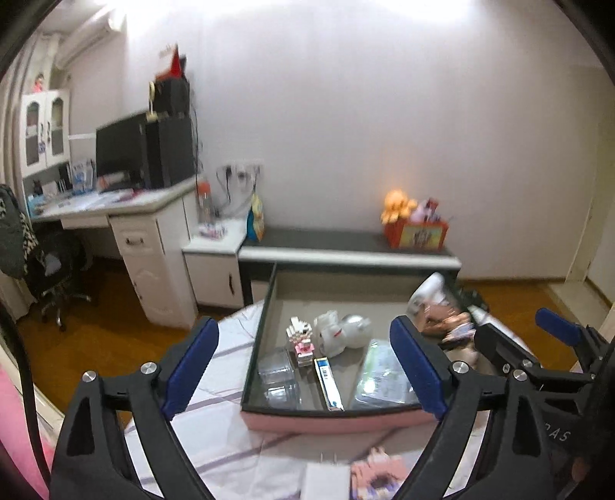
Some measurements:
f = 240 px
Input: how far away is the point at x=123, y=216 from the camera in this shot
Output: 0.816 metres or so.
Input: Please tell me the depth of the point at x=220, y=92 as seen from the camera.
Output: It's roughly 1.026 metres from the lens.
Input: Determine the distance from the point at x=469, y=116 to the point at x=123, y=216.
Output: Looks like 1.923 metres.
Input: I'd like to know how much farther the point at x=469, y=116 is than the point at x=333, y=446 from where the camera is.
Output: Something like 0.814 metres.
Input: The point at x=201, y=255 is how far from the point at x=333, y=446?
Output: The distance is about 1.047 metres.
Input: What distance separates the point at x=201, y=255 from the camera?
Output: About 1.063 metres from the camera.
